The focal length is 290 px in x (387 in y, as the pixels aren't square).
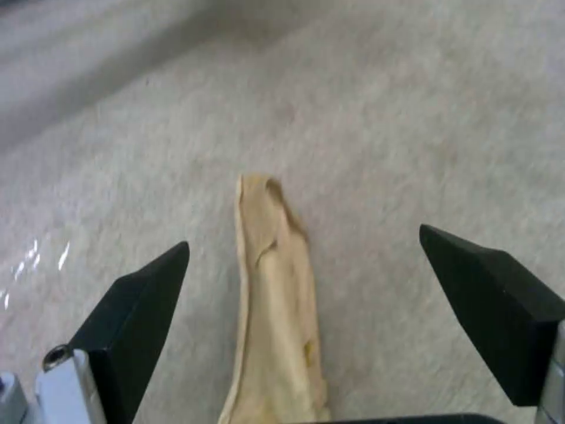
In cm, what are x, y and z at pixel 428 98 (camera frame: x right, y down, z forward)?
(17.2, -9.7, 33.8)

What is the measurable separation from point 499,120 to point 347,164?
0.578 feet

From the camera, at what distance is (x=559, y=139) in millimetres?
297

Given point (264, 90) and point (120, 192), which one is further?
point (264, 90)

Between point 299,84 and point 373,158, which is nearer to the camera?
point 373,158

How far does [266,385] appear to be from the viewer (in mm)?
164

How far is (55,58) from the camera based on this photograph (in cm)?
43.2

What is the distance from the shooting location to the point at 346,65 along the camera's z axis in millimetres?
377

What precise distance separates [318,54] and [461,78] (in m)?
0.178

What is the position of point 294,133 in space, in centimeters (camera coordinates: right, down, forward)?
(1.3, -6.3, 32.3)

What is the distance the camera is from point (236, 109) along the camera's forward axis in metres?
0.349

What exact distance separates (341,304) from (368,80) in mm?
227

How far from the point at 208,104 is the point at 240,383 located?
26.2 cm

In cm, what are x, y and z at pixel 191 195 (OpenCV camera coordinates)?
(-9.1, -1.0, 29.1)

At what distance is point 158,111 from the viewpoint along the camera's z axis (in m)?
0.357

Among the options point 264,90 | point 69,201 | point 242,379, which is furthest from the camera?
point 264,90

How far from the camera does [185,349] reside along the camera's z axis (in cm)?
22.1

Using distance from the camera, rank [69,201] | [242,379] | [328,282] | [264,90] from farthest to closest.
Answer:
[264,90]
[69,201]
[328,282]
[242,379]

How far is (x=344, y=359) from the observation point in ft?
0.695

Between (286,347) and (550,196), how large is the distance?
273 millimetres

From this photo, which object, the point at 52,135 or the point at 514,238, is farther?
the point at 52,135

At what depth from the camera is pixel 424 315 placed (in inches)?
8.77

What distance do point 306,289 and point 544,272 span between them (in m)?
0.194
